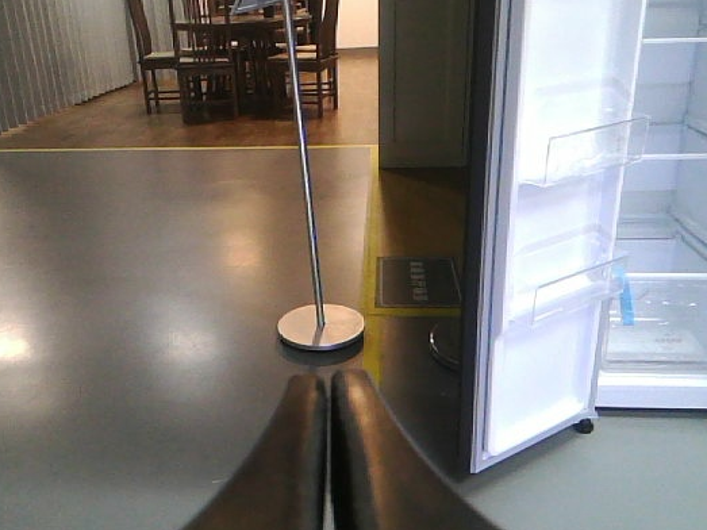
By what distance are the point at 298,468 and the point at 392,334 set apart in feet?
6.415

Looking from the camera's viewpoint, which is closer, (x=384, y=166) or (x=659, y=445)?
(x=659, y=445)

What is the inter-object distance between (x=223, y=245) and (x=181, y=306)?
1.795 feet

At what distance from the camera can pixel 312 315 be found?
207.6cm

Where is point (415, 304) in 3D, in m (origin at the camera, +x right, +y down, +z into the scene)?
(0.198, 0.128, 2.183)

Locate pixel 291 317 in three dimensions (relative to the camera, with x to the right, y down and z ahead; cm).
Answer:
(-19.5, 16.1, 207.2)

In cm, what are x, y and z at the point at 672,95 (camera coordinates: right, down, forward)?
(81.2, -43.4, 175.8)

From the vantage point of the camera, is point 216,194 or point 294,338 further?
point 216,194

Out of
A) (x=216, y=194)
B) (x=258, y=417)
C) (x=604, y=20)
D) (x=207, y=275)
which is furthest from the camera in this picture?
(x=216, y=194)

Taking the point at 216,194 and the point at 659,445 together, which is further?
the point at 216,194

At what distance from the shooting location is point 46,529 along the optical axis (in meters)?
1.308

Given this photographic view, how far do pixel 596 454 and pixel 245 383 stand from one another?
0.854m

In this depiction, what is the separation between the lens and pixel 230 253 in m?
2.614

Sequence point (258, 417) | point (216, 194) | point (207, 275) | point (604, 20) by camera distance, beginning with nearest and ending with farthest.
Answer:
1. point (604, 20)
2. point (258, 417)
3. point (207, 275)
4. point (216, 194)

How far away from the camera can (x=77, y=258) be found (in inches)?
102.53

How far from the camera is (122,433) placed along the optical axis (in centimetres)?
157.9

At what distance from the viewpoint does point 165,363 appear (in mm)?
1862

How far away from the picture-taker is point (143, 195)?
339.1cm

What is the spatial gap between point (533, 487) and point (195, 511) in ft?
2.229

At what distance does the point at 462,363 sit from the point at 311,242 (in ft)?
2.452

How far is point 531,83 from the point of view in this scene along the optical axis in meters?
1.107

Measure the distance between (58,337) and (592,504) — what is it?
5.043ft

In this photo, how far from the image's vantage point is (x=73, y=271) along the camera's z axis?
250.0 centimetres
